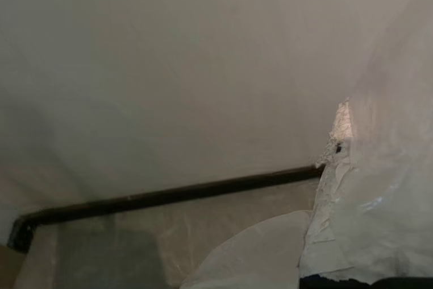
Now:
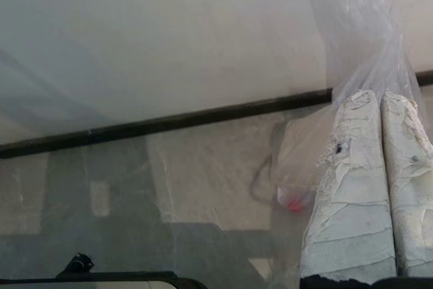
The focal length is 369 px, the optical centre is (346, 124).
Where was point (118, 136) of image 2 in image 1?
[150, 203]
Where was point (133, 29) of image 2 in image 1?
[186, 100]
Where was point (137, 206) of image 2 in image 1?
[160, 269]
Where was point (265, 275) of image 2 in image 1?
out of view
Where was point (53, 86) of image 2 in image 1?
[109, 150]
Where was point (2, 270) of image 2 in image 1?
out of view
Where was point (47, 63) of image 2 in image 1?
[111, 129]
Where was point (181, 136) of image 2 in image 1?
[206, 204]
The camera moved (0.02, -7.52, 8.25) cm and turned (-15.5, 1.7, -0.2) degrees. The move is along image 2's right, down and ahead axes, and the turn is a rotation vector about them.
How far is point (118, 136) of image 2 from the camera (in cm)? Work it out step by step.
In image 1: (150, 203)
Lens distortion: small
Without the rotation = (150, 203) rotated by (15.5, -1.7, 0.2) degrees = (140, 102)
Shift in y = 102 - 136 = -34 px
Pixels from centre = 102 - 124 = -22 px
Depth = (focal length * move down - pixels from centre * move ahead) / shift = (369 * (-7.52) - (-22) * 8.25) / (-34) = (-2774.88 - (-181.5)) / (-34) = -2593.38 / (-34) = 76.3 cm
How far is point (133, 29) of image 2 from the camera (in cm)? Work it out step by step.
In image 1: (186, 100)
Lens distortion: small
Without the rotation = (186, 100) rotated by (15.5, -1.7, 0.2) degrees = (163, -6)
Shift in y = -6 - 29 = -35 px
Pixels from centre = -6 - 124 = -130 px
Depth = (focal length * move down - pixels from centre * move ahead) / shift = (369 * (-7.52) - (-130) * 8.25) / (-35) = (-2774.88 - (-1072.5)) / (-35) = -1702.38 / (-35) = 48.6 cm
